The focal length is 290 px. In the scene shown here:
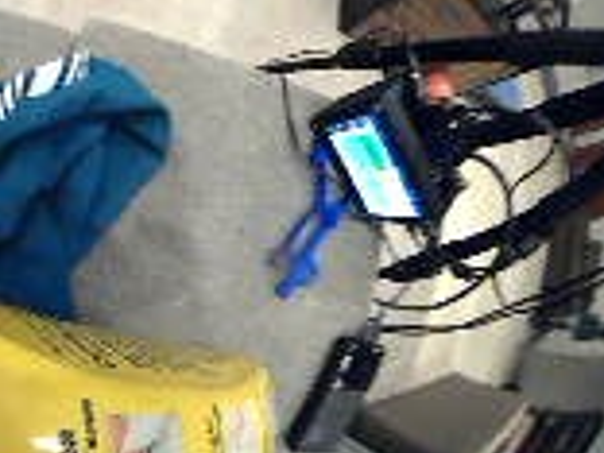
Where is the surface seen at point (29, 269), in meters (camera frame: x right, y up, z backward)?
(-0.160, -0.040, -0.132)

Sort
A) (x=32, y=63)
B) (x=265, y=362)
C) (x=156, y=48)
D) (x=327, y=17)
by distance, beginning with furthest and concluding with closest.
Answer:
(x=327, y=17), (x=265, y=362), (x=156, y=48), (x=32, y=63)

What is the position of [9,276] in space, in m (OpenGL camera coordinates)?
(-0.170, -0.047, -0.124)

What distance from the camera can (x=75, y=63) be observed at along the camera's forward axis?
0.132 metres

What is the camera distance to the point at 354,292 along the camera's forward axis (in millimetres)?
361

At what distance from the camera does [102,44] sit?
0.576ft

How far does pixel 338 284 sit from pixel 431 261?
107 millimetres

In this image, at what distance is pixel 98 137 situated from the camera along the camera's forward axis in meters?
0.160

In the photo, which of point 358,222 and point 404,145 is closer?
point 404,145

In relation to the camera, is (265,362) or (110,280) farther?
(265,362)

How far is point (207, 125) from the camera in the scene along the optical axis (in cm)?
24.3

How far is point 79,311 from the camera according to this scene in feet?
0.647

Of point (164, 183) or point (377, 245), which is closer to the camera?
point (164, 183)

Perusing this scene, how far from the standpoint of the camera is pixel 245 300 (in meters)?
0.283

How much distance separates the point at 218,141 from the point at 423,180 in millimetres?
183

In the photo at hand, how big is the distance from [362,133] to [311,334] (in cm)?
21.3

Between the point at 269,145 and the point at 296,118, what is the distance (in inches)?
1.80

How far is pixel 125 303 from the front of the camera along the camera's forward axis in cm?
22.0

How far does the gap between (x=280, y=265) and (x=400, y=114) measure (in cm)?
17.4

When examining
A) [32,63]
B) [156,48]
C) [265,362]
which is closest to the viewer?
[32,63]

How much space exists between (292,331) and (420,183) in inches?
7.35

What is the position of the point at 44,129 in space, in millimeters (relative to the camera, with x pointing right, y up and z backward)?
(-139, 46, -112)

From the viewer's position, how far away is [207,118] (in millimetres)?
243
